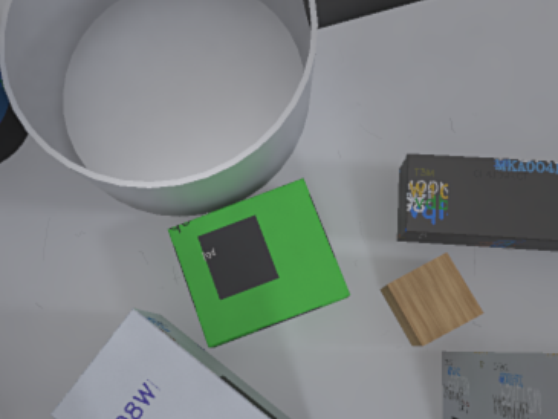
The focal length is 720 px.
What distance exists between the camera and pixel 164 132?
0.46m

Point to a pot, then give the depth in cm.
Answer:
(216, 34), 46.8 cm

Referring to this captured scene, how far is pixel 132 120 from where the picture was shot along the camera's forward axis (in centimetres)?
45.9

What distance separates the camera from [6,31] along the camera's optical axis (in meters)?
0.38

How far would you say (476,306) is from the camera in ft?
1.31

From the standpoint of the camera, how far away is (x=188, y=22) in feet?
1.54

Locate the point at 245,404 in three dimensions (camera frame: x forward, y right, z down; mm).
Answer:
(352, -17, 95)

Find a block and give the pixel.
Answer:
(431, 300)

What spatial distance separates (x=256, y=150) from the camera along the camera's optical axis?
0.36 m

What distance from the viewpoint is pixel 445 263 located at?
403 mm

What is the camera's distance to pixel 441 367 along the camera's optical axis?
1.408 ft

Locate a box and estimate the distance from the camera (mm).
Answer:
[257, 263], 416 mm
